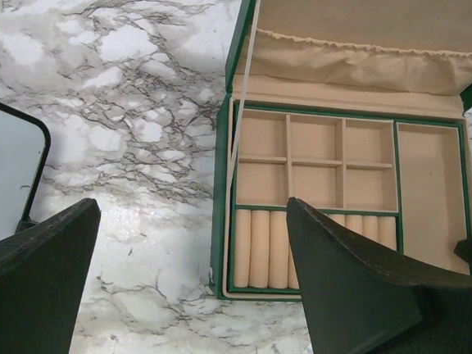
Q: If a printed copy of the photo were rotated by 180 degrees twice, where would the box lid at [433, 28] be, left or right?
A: right
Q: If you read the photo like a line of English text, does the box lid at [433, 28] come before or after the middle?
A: after
